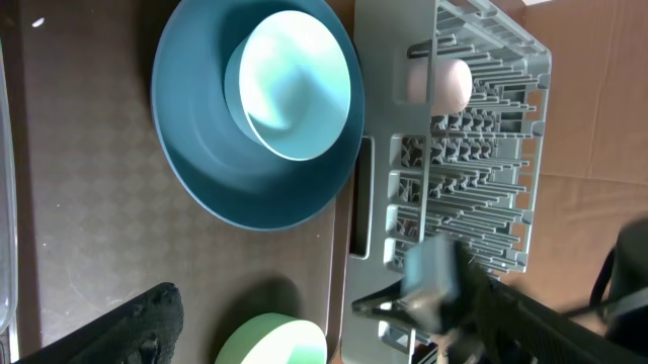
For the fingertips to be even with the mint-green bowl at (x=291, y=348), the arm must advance 16.6 cm.
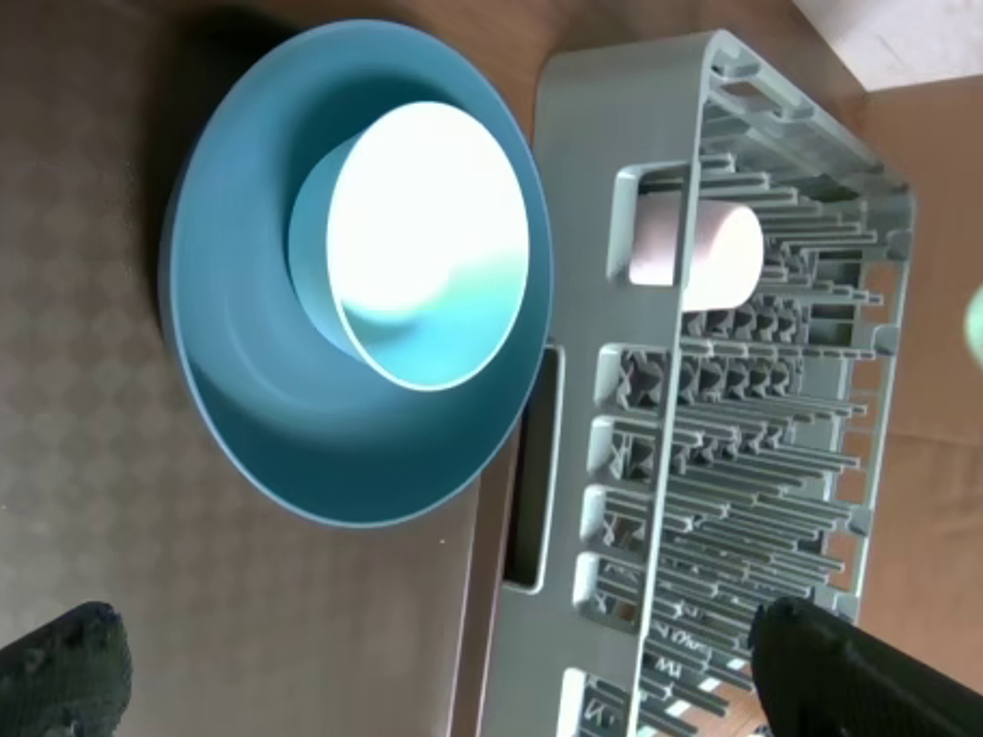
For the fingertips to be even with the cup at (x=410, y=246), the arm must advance 27.2 cm.
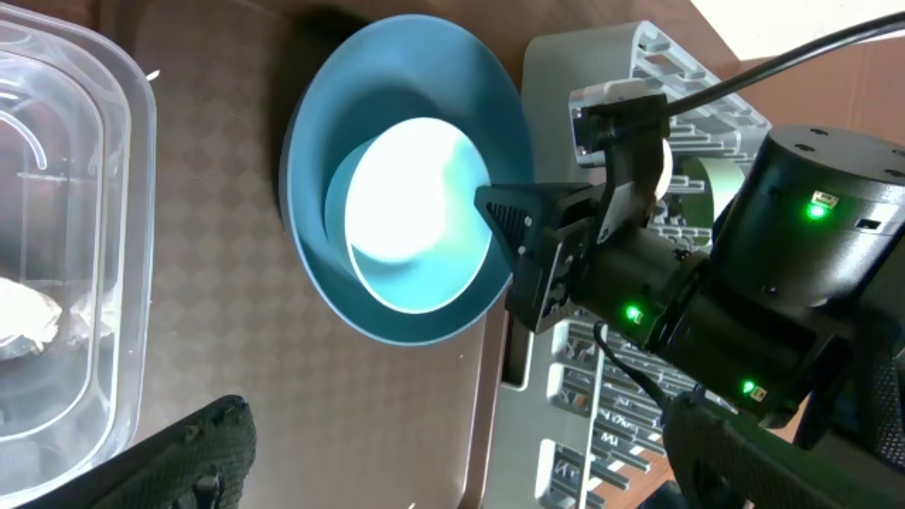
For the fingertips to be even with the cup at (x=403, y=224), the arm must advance 22.9 cm.
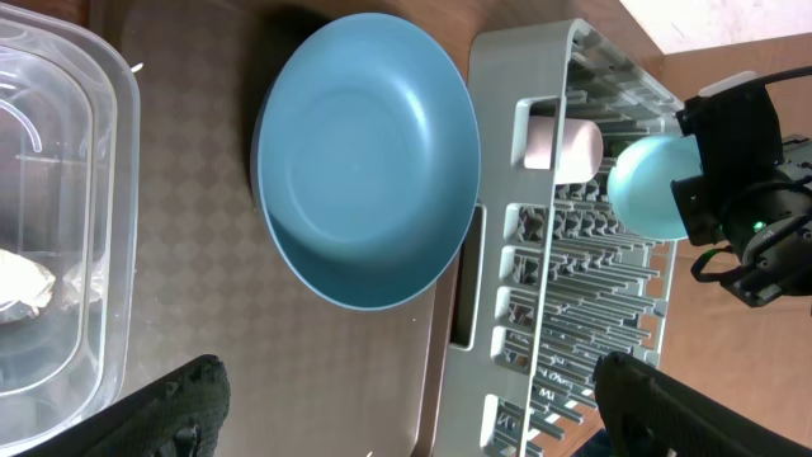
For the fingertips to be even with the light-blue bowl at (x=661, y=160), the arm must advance 32.7 cm.
